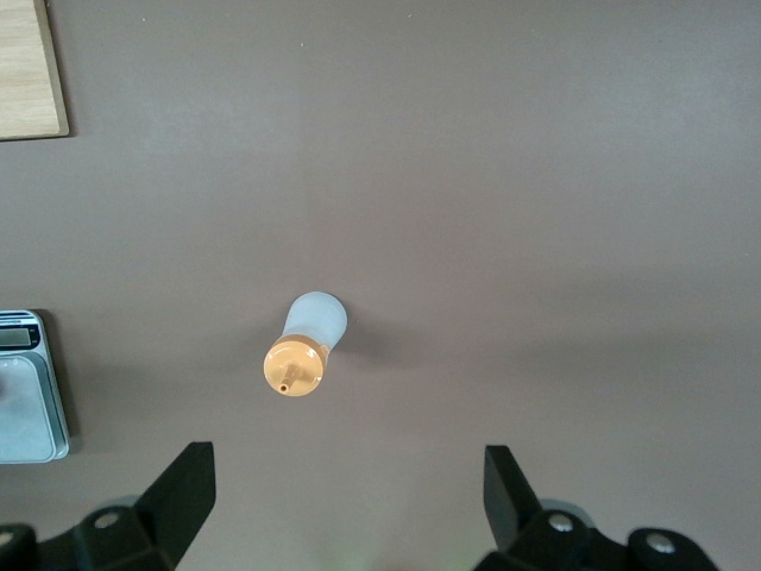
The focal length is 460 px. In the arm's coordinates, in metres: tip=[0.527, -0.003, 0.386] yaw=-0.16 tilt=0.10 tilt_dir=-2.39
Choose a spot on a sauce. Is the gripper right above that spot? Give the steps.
Sauce: pixel (306, 349)
Spot straight below the gripper: (390, 274)
Offset right in the image ≈ -0.069 m
Offset up in the image ≈ -0.039 m
Image right, in the arm's axes = (cos(yaw), sin(yaw)) = (cos(-0.16), sin(-0.16)) = (0.987, -0.159)
Image up, in the arm's axes = (-sin(yaw), cos(yaw)) = (0.159, 0.987)
Move = offset right * image right + offset up * image up = -0.069 * (0.987, -0.159) + (-0.039) * (0.159, 0.987) = (-0.074, -0.028) m
Target = tip + move = (0.527, -0.003) + (-0.074, -0.028) = (0.453, -0.031) m
Length of the move = sqrt((-0.074)^2 + (-0.028)^2) = 0.079 m
Lined up (within 0.02 m)? 0.079 >= 0.02, so no
